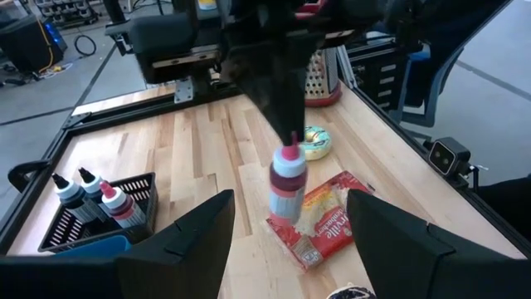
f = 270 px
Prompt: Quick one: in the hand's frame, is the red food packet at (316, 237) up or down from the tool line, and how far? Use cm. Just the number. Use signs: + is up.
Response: -17.9

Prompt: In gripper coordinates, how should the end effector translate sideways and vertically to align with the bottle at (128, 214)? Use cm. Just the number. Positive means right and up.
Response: -21.3, -16.1

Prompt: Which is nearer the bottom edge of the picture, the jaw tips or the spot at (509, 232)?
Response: The spot at (509, 232)

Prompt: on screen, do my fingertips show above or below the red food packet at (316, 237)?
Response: Above

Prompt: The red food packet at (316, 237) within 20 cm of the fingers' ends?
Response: No

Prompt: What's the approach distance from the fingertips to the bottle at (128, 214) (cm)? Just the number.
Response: 23.5

